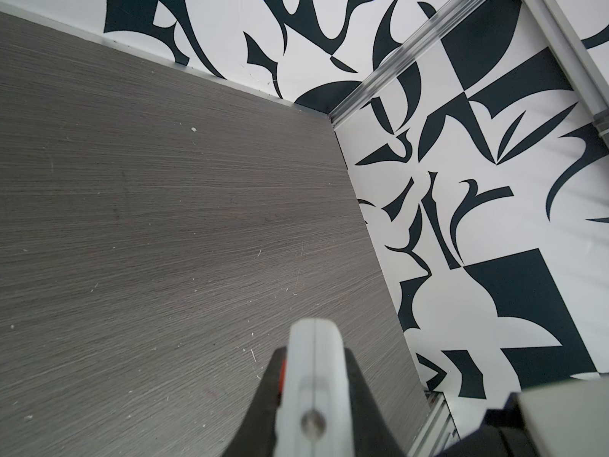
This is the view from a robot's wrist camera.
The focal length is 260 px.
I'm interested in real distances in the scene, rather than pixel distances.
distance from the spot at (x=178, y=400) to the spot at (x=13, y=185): 26.1 centimetres
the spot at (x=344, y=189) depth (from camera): 63.7 centimetres
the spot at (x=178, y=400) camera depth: 28.8 centimetres
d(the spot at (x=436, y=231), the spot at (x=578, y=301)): 25.3 centimetres
